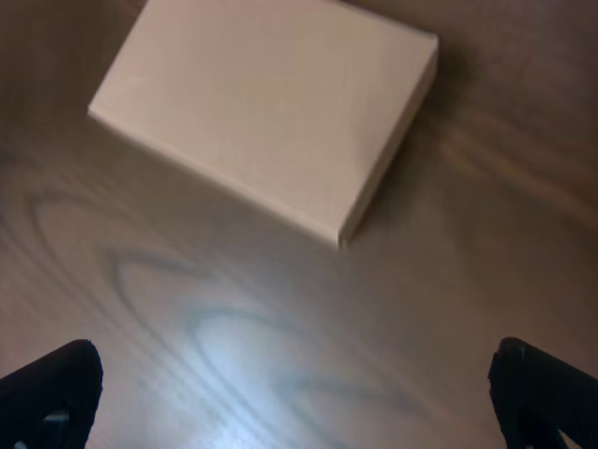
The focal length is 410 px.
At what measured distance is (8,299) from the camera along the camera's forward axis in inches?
15.15

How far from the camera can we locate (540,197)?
31.4 cm

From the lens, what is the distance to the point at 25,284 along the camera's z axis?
0.383 m

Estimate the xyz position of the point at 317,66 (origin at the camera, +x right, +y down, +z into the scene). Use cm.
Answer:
(1.1, -9.8, 25.1)

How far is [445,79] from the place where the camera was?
1.113 ft

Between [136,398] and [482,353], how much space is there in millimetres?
288

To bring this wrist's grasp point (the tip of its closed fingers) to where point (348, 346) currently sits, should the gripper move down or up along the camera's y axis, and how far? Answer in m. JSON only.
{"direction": "down", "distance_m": 0.063}

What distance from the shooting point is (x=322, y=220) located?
237mm

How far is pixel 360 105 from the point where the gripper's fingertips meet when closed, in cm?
18.6

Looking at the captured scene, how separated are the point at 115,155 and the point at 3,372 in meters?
0.232

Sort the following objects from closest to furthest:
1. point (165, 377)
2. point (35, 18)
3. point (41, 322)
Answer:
point (165, 377), point (41, 322), point (35, 18)

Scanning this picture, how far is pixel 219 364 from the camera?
0.340 meters

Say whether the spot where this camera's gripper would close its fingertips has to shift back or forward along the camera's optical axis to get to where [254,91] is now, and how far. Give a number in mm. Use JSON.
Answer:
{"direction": "forward", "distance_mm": 161}

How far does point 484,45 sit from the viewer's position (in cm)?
33.7

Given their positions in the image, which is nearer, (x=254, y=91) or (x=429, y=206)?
(x=254, y=91)

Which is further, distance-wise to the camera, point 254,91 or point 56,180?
point 56,180

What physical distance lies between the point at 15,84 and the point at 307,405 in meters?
0.434

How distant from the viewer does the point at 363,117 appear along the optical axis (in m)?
0.241

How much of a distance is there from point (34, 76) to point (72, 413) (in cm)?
44.6

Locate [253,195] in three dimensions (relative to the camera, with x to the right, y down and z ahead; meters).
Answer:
(-0.028, -0.018, 0.247)

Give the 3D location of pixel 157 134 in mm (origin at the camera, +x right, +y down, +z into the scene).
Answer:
(-93, -59, 263)

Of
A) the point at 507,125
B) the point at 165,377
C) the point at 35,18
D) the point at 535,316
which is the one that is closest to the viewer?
the point at 535,316

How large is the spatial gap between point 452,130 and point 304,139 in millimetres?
153

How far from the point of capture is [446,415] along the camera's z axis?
1.000 feet

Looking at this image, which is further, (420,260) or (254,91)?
(420,260)

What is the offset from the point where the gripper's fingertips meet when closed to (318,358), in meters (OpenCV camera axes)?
(0.017, 0.074, 0.232)

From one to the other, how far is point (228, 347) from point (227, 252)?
0.080 m
